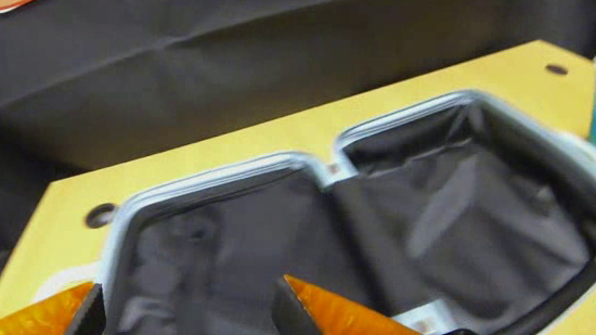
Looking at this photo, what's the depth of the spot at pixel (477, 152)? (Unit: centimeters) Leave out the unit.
37.8
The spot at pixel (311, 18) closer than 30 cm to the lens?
No
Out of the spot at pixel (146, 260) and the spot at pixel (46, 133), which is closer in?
spot at pixel (146, 260)
